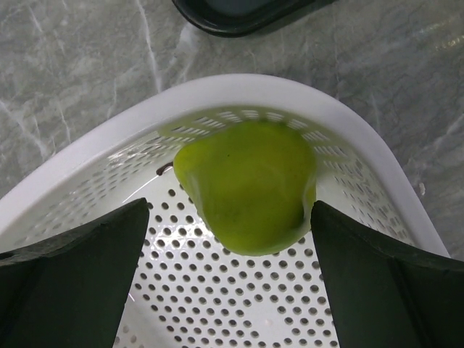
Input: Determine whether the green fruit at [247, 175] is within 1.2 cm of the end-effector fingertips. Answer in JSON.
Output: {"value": false}
